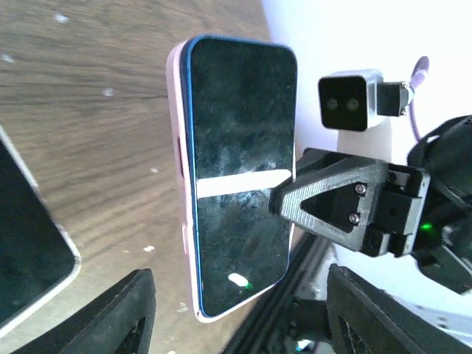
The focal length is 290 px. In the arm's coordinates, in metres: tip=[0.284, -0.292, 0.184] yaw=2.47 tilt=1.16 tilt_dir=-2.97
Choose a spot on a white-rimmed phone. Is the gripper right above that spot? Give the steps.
White-rimmed phone: at (231, 86)
Where the gripper would land: (25, 281)
Error right in the picture ≈ 0.012 m
Error up in the picture ≈ 0.088 m
Picture right, in the arm's axes = (cos(yaw), sin(yaw)) = (cos(2.47), sin(2.47)) = (-0.783, 0.622)
Picture up, in the arm's axes = (-sin(yaw), cos(yaw)) = (-0.622, -0.783)
Move = error right * picture right + error up * picture up = 0.012 * (-0.783, 0.622) + 0.088 * (-0.622, -0.783) = (-0.064, -0.061) m
Target = tip + move = (0.284, -0.292) + (-0.064, -0.061) = (0.220, -0.353) m
Distance to move = sqrt((-0.064)^2 + (-0.061)^2) = 0.088 m
Lined up (within 0.02 m)? 0.088 >= 0.02, so no
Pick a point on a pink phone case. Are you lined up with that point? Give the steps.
Pink phone case: at (172, 66)
Where the gripper would land: (25, 281)
Error right in the picture ≈ -0.015 m (as if seen from straight overhead; perspective puts the point's pixel right of the landing spot)
Error up in the picture ≈ 0.089 m
Picture right, in the arm's axes = (cos(yaw), sin(yaw)) = (cos(2.47), sin(2.47)) = (-0.783, 0.622)
Picture up, in the arm's axes = (-sin(yaw), cos(yaw)) = (-0.622, -0.783)
Move = error right * picture right + error up * picture up = -0.015 * (-0.783, 0.622) + 0.089 * (-0.622, -0.783) = (-0.044, -0.079) m
Target = tip + move = (0.284, -0.292) + (-0.044, -0.079) = (0.240, -0.371) m
Distance to move = sqrt((-0.044)^2 + (-0.079)^2) = 0.090 m
Lined up (within 0.02 m)? 0.090 >= 0.02, so no
